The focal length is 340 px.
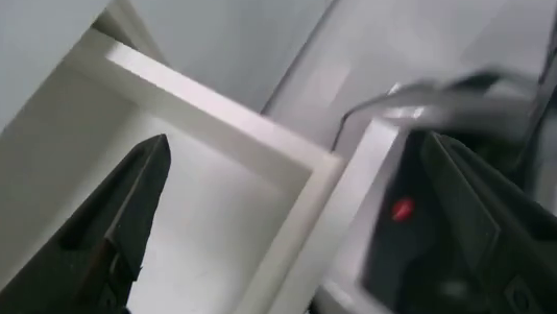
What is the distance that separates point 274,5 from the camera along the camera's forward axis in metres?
0.39

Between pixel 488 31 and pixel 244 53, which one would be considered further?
pixel 488 31

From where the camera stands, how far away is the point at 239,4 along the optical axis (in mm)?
319

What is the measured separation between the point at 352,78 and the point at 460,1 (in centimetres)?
38.0

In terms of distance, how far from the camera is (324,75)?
2.650 feet

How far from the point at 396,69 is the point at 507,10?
1.115 ft

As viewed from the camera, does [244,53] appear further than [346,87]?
No

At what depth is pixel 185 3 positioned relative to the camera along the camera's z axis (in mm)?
255

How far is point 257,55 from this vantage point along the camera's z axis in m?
0.43

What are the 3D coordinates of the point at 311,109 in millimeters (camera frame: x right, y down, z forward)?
(71, -109, 771)

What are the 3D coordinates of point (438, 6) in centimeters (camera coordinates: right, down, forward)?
(42.3, -40.0, 90.7)

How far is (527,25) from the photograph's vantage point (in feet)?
2.90

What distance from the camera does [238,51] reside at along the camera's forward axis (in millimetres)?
374

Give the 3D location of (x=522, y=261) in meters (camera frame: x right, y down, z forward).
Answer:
(0.056, 0.024, 0.078)

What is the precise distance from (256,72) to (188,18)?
0.645 feet

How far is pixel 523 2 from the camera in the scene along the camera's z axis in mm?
902

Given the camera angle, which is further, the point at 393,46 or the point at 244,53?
the point at 393,46

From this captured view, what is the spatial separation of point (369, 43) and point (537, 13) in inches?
17.56

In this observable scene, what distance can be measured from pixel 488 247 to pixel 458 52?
93.2 cm

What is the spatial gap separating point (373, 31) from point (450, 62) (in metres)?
0.21

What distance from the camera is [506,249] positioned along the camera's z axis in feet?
0.27
